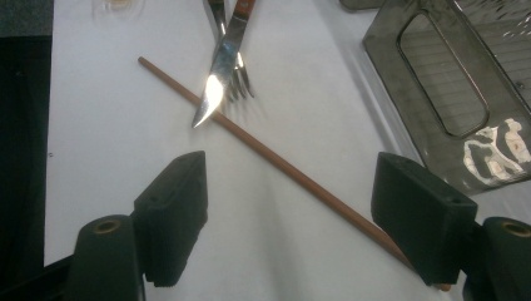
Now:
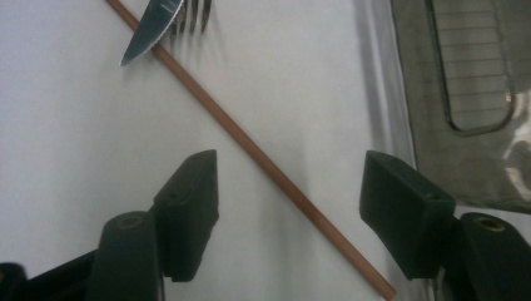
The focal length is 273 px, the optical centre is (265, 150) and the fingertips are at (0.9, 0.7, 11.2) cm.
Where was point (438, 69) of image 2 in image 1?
[426, 101]
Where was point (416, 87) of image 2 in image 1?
[410, 117]
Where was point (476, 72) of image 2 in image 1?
[451, 100]
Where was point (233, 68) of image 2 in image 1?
[273, 121]
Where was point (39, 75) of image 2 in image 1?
[120, 145]
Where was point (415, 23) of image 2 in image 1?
[396, 75]
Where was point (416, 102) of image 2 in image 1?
[414, 128]
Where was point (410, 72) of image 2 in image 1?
[402, 107]
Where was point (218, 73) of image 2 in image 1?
[262, 125]
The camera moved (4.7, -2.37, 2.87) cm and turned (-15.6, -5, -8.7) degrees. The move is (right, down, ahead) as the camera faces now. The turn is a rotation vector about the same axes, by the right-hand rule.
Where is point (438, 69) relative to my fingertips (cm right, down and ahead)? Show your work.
Match in image 1: (426, 101)
Lens distortion: small
With the camera's turn undone = (426, 101) rotated by (15.6, 5, 8.7) degrees = (488, 45)
Shift in x = 488 - 438 = 50 px
Pixels from centre = 488 - 265 = 223 px
Depth = (focal length * move right - pixels from centre * move ahead) / shift = (273 * 4.7 - 223 * 2.87) / 50 = (1283.1 - 640.01) / 50 = 643.09 / 50 = 12.9 cm
Right of the camera = (x - centre x) * depth / focal length = (438 - 265) * 12.9 / 273 = 8.2 cm
Down from the camera = (y - centre y) * depth / focal length = (69 - 150) * 12.9 / 273 = -3.8 cm
Offset = (right, down, depth) - fingertips = (8.2, -3.8, 12.9) - (0.9, 0.7, 11.2) = (7.3, -4.5, 1.7) cm
Would the fingertips close on that exact spot? no
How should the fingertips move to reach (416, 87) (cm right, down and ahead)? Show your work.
Match in image 1: (410, 117)
Lens distortion: small
With the camera's turn undone = (410, 117) rotated by (15.6, 5, 8.7) degrees = (463, 61)
Shift in x = 463 - 416 = 47 px
Pixels from centre = 463 - 265 = 198 px
Depth = (focal length * move right - pixels from centre * move ahead) / shift = (273 * 4.7 - 198 * 2.87) / 47 = (1283.1 - 568.26) / 47 = 714.84 / 47 = 15.2 cm
Right of the camera = (x - centre x) * depth / focal length = (416 - 265) * 15.2 / 273 = 8.4 cm
Down from the camera = (y - centre y) * depth / focal length = (87 - 150) * 15.2 / 273 = -3.5 cm
Offset = (right, down, depth) - fingertips = (8.4, -3.5, 15.2) - (0.9, 0.7, 11.2) = (7.5, -4.2, 4.0) cm
Would the fingertips close on that exact spot? no
